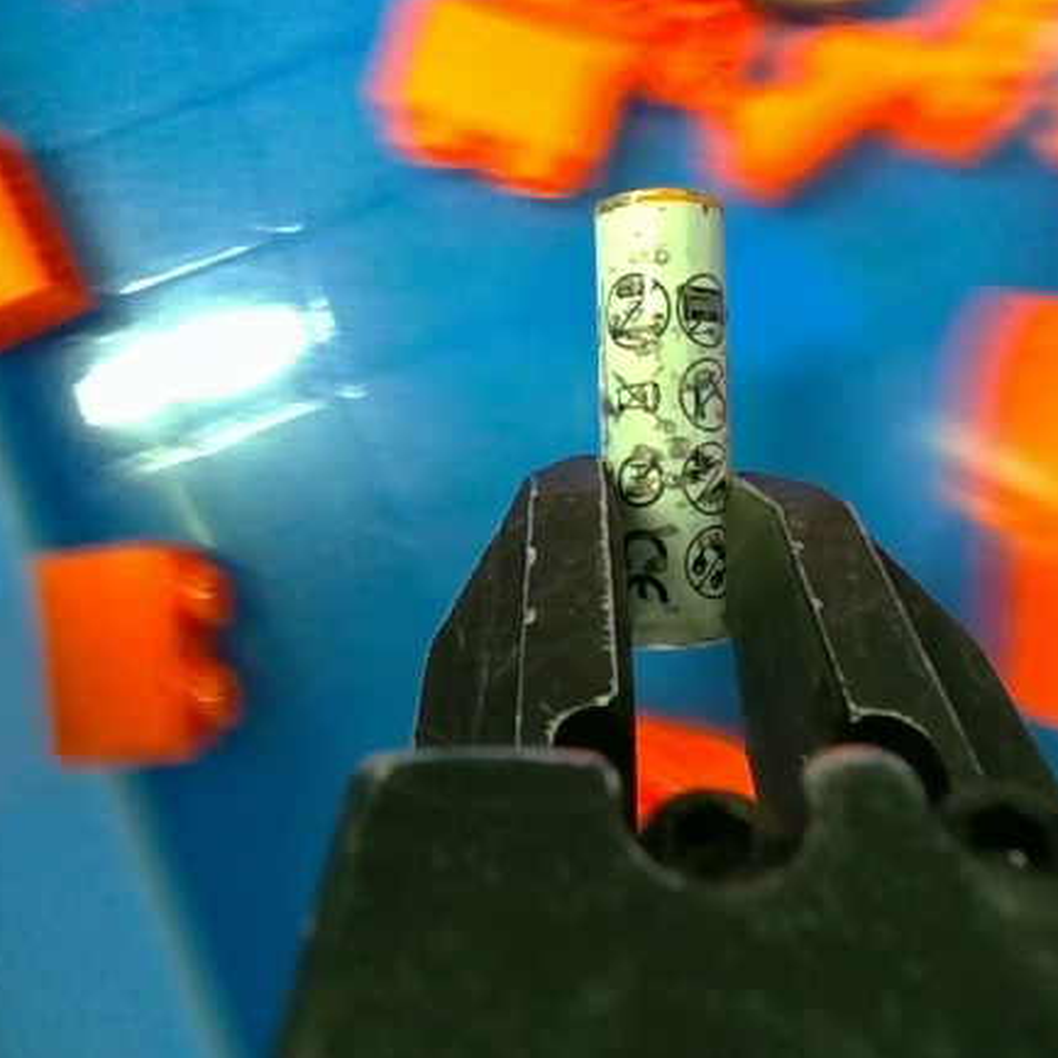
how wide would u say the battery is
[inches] 0.6
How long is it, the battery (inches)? 2.0
